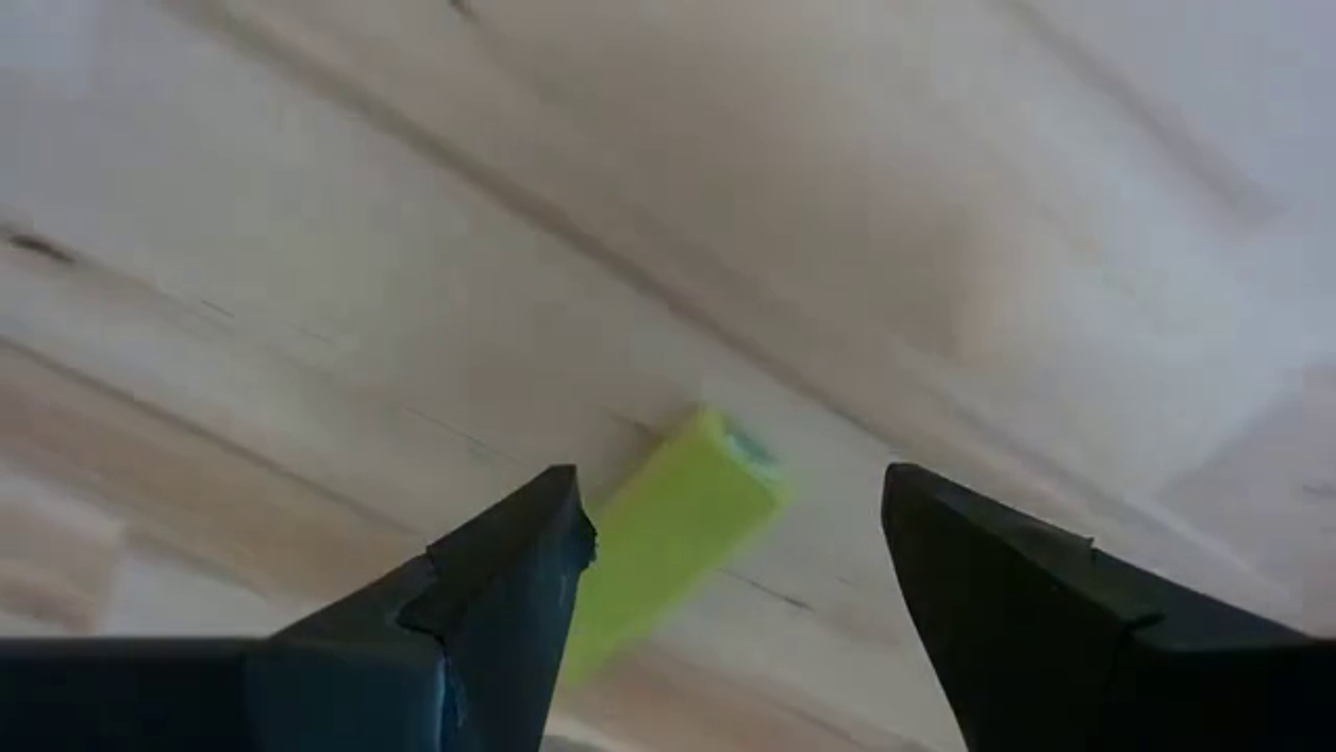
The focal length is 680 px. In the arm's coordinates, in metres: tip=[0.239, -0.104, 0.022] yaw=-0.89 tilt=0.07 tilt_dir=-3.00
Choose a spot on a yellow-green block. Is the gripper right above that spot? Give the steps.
Yellow-green block: pixel (702, 494)
Going straight down, the gripper lands at: (739, 409)
Gap right in the image ≈ -0.008 m
Gap up in the image ≈ -0.013 m
Image right, in the arm's axes = (cos(yaw), sin(yaw)) = (cos(-0.89), sin(-0.89)) = (0.629, -0.777)
Image up, in the arm's axes = (-sin(yaw), cos(yaw)) = (0.777, 0.629)
Move = gap right × image right + gap up × image up = -0.008 × (0.629, -0.777) + (-0.013) × (0.777, 0.629) = (-0.015, -0.002) m
New position = tip + move = (0.239, -0.104) + (-0.015, -0.002) = (0.224, -0.106) m
Length of the move = √((-0.015)² + (-0.002)²) = 0.015 m
Lined up (within 0.02 m)? 0.015 < 0.02, so yes
